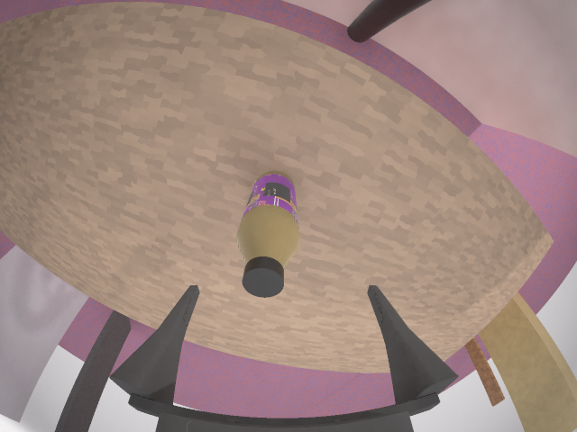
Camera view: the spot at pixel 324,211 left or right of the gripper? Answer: right
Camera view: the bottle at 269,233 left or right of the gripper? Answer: left
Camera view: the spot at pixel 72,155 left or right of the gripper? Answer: left
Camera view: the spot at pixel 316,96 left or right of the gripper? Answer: right
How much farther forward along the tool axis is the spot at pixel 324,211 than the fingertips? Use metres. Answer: 0.199 metres
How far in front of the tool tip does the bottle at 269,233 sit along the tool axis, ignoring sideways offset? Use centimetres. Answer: 5.8 centimetres
